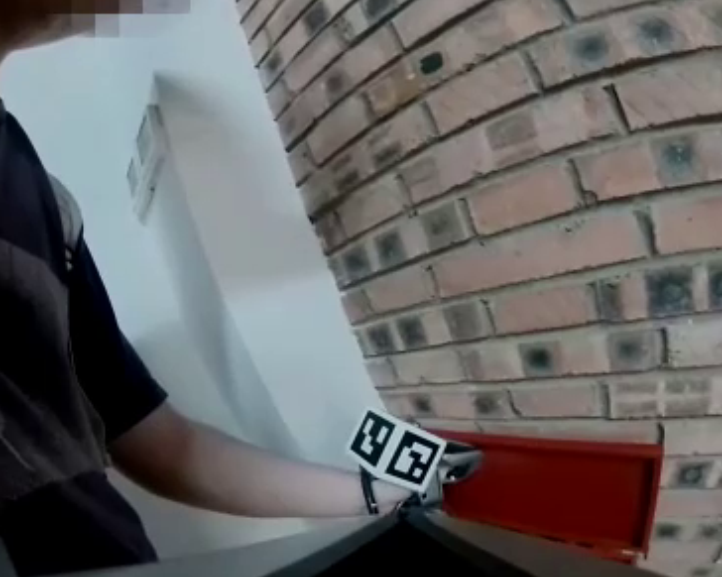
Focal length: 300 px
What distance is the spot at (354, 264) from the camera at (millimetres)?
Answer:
~470 millimeters
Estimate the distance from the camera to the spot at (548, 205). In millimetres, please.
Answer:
~275 millimeters
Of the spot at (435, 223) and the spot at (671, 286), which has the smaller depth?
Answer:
the spot at (671, 286)
